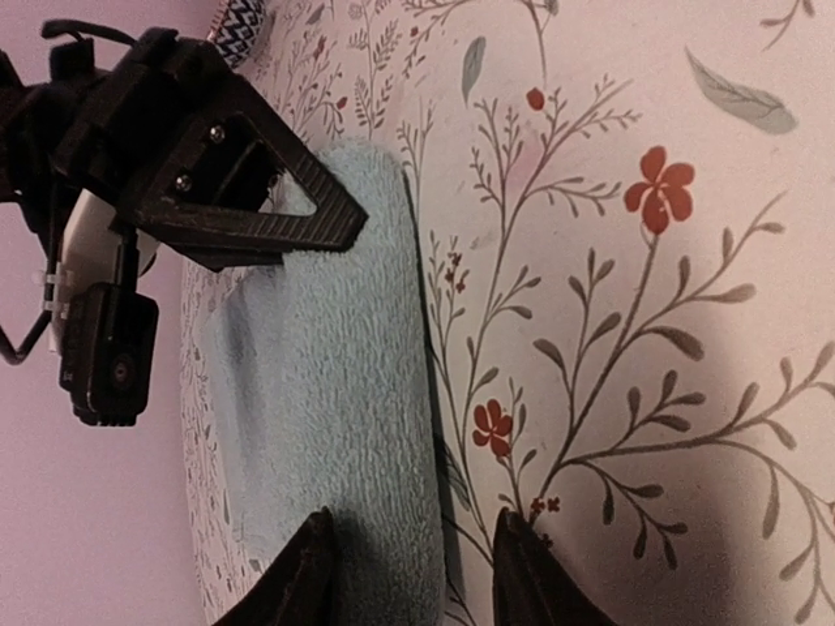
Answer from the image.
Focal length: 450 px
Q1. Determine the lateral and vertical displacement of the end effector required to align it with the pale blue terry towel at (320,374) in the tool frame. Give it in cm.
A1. 2.7 centimetres to the left; 1.6 centimetres up

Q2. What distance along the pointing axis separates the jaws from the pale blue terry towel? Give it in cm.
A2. 4.1 centimetres

